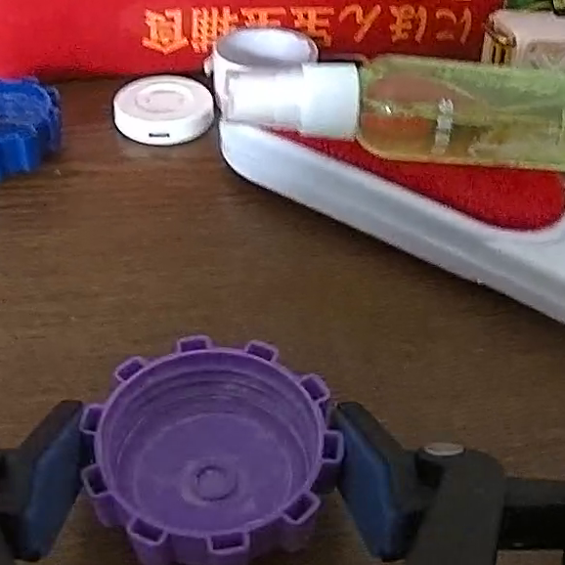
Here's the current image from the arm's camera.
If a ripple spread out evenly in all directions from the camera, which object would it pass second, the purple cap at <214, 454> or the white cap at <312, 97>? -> The white cap.
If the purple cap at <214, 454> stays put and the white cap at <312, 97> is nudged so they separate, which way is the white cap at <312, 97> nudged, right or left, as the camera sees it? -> Right.
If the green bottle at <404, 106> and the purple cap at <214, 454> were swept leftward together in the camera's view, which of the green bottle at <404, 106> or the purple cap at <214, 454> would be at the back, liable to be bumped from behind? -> The green bottle.
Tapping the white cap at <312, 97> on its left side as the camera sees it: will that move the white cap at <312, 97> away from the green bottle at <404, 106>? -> No.
